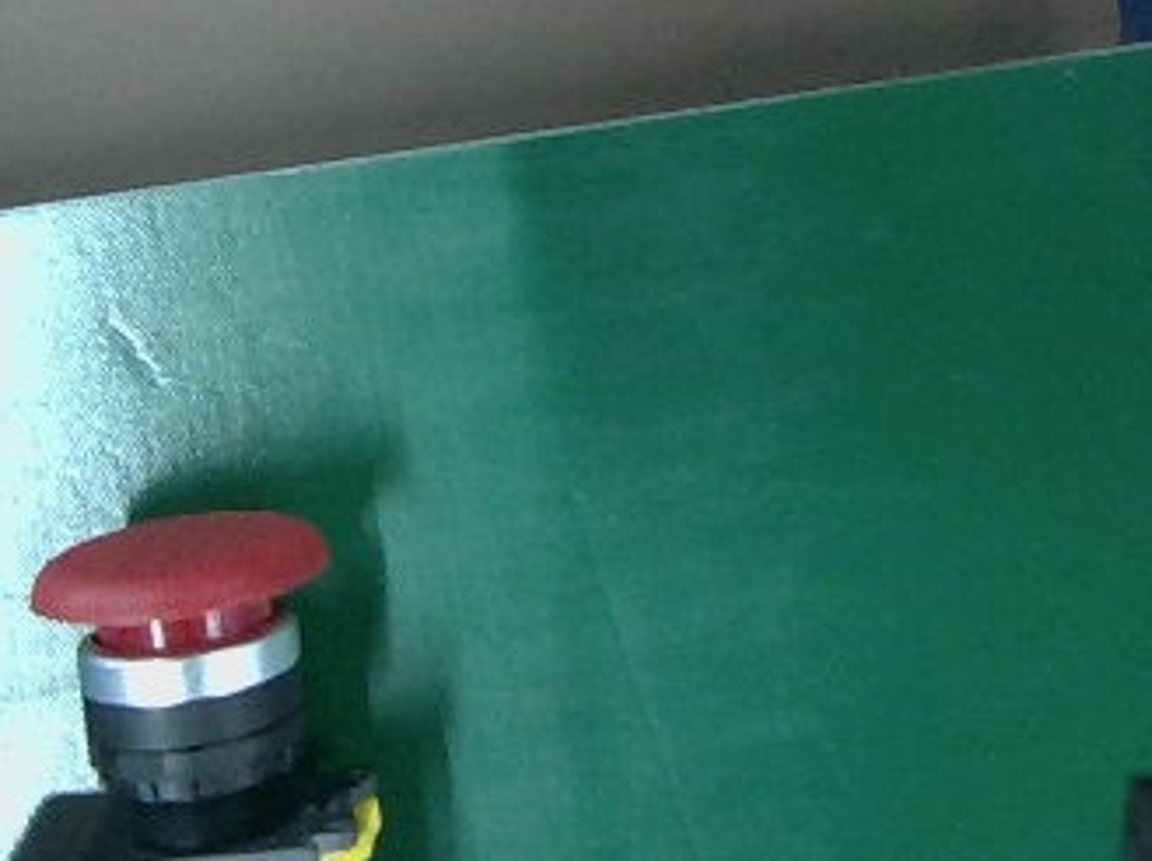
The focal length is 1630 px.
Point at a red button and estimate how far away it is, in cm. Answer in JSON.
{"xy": [190, 582], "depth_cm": 22.1}
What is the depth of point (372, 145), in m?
0.305
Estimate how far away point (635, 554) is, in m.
0.234
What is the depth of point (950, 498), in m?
0.231
